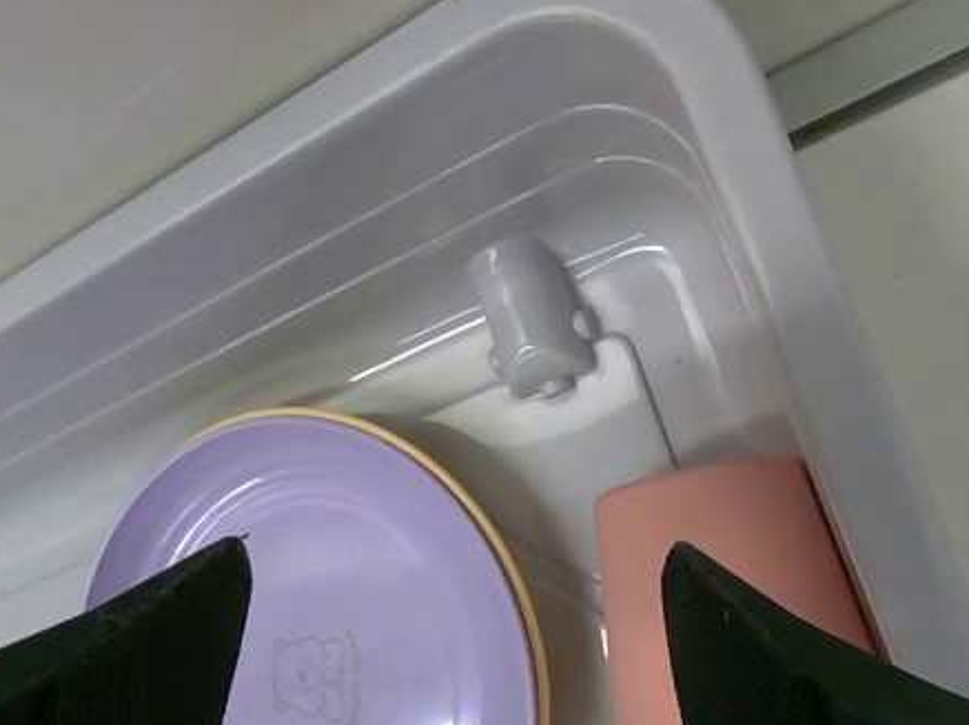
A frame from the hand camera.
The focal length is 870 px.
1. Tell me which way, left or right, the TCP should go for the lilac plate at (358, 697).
Left.
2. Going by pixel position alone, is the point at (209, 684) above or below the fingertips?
Below.
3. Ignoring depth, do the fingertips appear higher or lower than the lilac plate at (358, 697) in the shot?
Higher.
